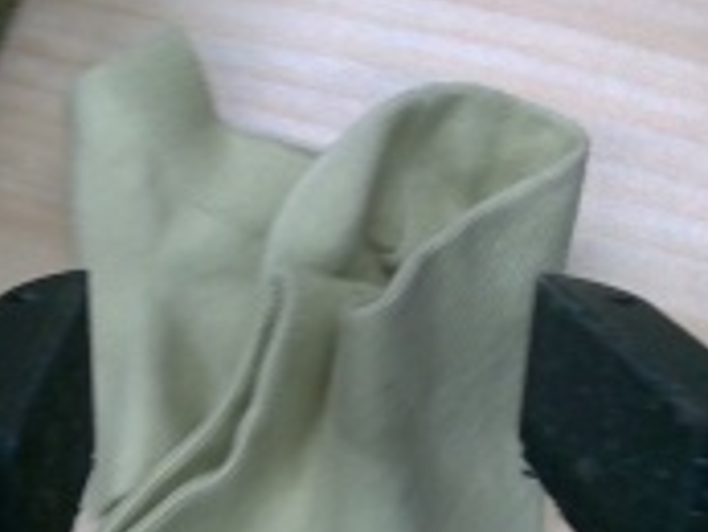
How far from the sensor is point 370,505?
0.533 ft

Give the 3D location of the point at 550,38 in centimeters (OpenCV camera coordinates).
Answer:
(4.2, -5.0, 20.3)

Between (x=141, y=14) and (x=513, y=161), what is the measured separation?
91 mm

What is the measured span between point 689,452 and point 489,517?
0.103 meters

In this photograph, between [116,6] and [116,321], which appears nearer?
[116,321]

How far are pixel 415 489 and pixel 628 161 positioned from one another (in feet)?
0.279

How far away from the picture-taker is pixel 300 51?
202 millimetres

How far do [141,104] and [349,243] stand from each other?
5.4cm

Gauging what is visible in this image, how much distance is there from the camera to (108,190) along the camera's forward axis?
0.182 meters

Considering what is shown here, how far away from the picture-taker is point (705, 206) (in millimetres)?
197

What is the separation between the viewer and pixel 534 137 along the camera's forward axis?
0.587 feet

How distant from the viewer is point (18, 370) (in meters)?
0.076

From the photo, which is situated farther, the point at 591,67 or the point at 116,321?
the point at 591,67

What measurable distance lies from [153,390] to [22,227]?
51 millimetres

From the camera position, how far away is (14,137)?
0.196m

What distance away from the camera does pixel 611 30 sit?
20.4 cm

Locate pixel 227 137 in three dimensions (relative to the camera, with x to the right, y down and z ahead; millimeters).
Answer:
(-28, -28, 193)

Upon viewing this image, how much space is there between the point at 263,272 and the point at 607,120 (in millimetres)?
82

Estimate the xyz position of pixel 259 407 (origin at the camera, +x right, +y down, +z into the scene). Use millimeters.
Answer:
(-18, 27, 167)

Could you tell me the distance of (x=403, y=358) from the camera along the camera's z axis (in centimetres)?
15.6
